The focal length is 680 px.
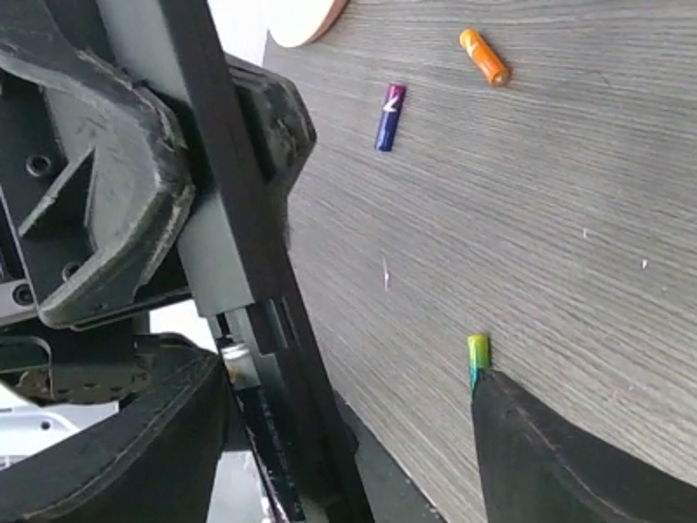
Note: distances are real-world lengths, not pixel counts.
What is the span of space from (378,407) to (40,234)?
0.992ft

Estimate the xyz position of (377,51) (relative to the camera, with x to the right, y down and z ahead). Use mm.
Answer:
(20, -142, 470)

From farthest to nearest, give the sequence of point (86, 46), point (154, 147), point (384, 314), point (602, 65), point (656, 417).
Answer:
1. point (384, 314)
2. point (602, 65)
3. point (656, 417)
4. point (86, 46)
5. point (154, 147)

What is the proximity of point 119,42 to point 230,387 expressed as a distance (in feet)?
0.23

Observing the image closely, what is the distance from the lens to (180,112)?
4.64 inches

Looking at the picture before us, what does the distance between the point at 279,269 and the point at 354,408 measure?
0.36m

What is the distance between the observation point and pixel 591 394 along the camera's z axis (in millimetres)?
283

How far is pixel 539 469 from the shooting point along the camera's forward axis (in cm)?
9.4

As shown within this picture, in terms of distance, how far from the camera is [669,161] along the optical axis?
25.9 cm

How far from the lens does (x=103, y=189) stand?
0.464ft

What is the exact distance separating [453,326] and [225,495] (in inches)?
16.60

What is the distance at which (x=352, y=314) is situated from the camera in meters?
0.47

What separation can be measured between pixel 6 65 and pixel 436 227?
27.4 cm

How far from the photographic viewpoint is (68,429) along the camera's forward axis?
16.62 inches

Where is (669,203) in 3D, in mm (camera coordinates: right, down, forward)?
(122, -22, 258)

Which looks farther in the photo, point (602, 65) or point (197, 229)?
point (602, 65)

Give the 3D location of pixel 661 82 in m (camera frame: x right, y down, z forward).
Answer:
(0.122, -0.069, 0.266)

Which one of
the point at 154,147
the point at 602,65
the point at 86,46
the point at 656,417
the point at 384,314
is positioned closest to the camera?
the point at 154,147

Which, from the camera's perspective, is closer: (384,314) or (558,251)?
(558,251)

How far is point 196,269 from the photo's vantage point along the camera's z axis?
0.13m

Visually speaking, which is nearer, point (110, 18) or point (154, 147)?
point (154, 147)

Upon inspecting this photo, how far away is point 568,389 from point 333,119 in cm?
29.9

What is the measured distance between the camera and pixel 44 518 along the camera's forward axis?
6.6cm
